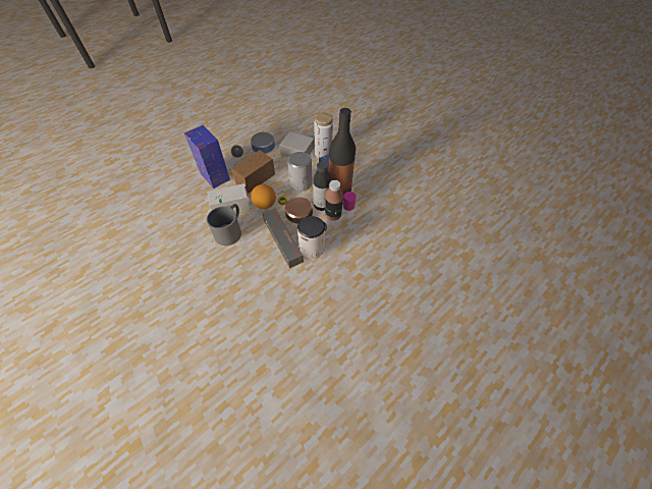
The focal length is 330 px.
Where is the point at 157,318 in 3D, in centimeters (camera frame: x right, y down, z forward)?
(-43.0, 18.8, 84.8)

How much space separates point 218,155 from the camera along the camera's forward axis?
40.37 inches

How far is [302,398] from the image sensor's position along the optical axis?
74.8cm

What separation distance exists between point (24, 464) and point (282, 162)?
1.001 meters

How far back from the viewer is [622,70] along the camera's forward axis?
157.0cm

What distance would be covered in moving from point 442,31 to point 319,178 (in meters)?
1.402

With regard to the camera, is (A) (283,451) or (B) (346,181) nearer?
(A) (283,451)

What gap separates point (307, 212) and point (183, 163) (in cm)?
50.5

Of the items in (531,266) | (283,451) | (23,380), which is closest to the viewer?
(283,451)

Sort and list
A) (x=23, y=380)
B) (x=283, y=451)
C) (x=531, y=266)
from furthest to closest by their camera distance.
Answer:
1. (x=531, y=266)
2. (x=23, y=380)
3. (x=283, y=451)

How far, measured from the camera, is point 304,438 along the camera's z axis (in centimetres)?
70.5

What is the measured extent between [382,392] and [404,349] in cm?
11.7

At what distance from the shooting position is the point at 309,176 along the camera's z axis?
41.78 inches

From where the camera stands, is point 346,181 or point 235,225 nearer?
point 235,225

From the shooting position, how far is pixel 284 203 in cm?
106.1

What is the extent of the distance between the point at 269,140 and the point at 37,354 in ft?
2.931

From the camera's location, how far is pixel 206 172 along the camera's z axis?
105.5cm

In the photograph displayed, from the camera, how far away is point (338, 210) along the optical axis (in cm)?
100.1

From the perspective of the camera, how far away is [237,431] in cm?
71.0

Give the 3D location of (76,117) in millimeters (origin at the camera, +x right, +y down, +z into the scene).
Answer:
(-974, -496, 1302)

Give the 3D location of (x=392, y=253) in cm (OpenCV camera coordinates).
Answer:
(19.5, 2.5, 97.1)

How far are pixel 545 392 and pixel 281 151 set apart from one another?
1.034 metres

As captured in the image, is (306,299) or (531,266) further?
(531,266)
